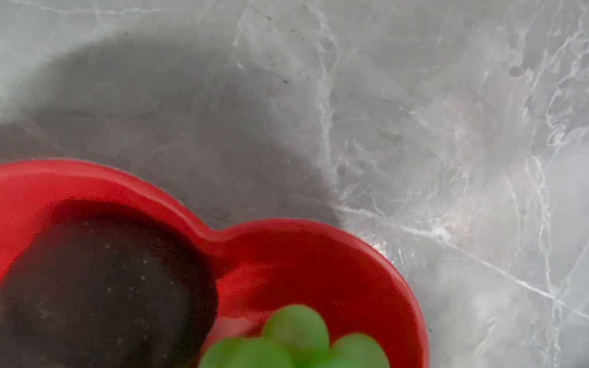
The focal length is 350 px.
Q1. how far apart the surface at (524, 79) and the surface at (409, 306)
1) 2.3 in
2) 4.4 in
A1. 2

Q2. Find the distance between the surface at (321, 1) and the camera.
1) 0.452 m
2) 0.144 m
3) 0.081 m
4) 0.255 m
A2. 2

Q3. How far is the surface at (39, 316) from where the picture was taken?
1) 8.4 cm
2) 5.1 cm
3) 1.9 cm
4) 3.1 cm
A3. 1

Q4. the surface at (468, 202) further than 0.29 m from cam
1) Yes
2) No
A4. 2

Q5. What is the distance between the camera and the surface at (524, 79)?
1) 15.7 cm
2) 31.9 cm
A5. 1

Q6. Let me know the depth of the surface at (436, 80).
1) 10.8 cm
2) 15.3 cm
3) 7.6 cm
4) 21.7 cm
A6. 2

